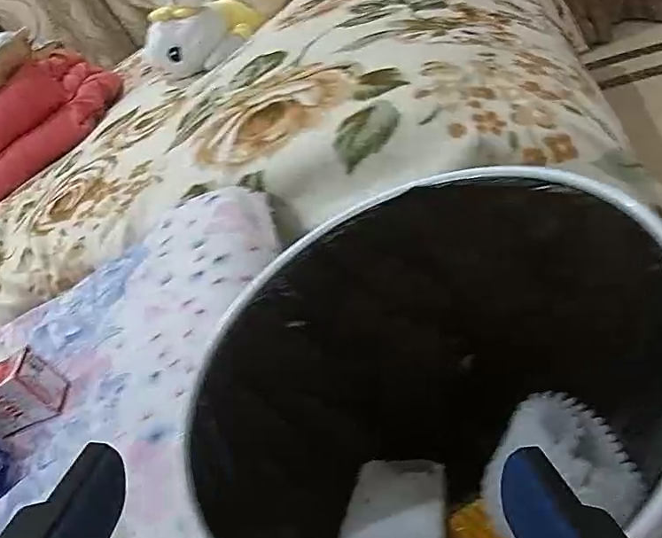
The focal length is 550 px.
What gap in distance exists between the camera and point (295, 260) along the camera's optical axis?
0.260m

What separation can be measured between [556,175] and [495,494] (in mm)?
142

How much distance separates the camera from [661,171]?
2.882ft

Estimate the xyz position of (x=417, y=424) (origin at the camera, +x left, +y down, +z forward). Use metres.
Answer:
(-0.051, 0.090, 0.306)

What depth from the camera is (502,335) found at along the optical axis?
0.945 feet

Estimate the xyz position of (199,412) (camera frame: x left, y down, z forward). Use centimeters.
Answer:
(5.3, 5.8, 21.3)

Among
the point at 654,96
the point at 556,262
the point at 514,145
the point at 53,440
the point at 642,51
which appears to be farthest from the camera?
the point at 642,51

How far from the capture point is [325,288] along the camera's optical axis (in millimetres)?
268

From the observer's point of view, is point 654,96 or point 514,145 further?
point 654,96

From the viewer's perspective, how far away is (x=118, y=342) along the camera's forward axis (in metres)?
0.367

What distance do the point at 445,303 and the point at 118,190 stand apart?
476 mm

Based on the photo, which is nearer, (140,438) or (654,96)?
(140,438)

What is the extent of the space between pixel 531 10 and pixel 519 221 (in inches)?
25.37

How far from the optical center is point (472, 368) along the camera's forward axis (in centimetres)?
30.7

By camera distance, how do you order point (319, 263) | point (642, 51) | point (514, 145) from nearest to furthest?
point (319, 263), point (514, 145), point (642, 51)

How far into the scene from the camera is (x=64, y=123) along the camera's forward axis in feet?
2.929

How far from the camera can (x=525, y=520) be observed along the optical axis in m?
0.095

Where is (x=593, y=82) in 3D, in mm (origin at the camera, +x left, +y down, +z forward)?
(-299, -215, 547)

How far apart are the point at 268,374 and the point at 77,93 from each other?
96.7cm

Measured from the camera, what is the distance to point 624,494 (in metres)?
0.182

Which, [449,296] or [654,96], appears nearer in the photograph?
[449,296]

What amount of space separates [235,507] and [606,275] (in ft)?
0.578

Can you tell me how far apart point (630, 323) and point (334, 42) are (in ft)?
1.485
